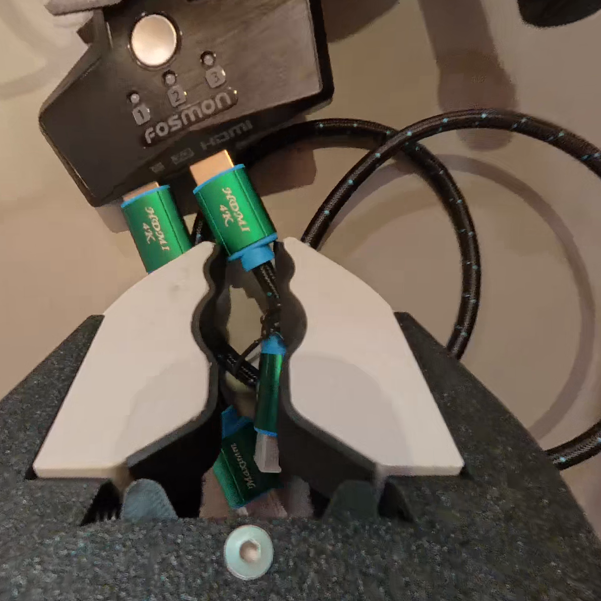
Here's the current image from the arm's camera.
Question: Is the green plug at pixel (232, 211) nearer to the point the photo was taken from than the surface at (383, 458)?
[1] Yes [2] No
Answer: 2

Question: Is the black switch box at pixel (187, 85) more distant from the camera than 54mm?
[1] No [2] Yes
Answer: 2

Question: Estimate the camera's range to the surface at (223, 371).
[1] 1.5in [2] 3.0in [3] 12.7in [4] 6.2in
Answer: 4

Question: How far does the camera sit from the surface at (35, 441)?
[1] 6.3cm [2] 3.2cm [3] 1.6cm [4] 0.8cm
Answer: 1

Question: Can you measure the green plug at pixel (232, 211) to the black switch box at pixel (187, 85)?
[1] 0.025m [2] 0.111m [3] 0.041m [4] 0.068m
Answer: 3

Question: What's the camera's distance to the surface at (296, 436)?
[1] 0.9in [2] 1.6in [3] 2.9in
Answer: 3

